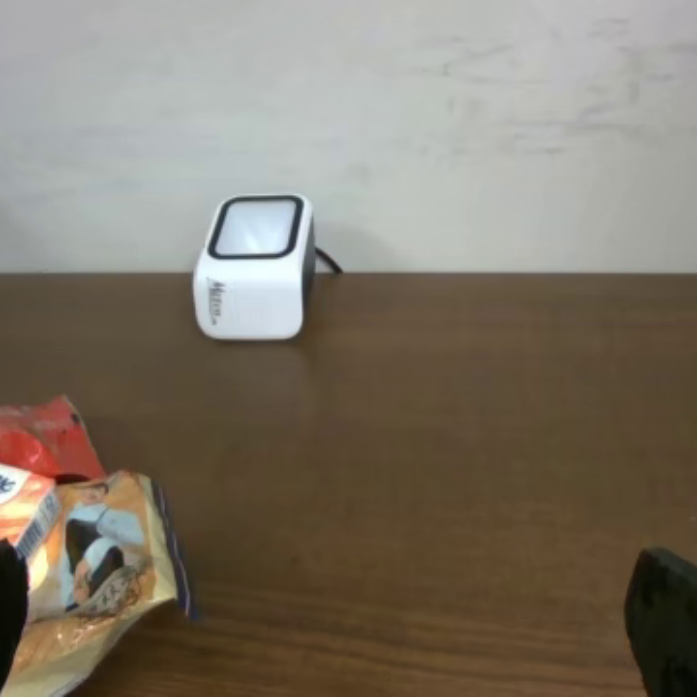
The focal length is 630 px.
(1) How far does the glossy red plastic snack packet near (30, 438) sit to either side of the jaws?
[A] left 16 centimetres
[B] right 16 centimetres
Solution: A
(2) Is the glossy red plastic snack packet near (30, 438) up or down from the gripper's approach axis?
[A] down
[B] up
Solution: A
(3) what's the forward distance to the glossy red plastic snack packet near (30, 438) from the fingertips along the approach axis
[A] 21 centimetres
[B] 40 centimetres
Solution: A
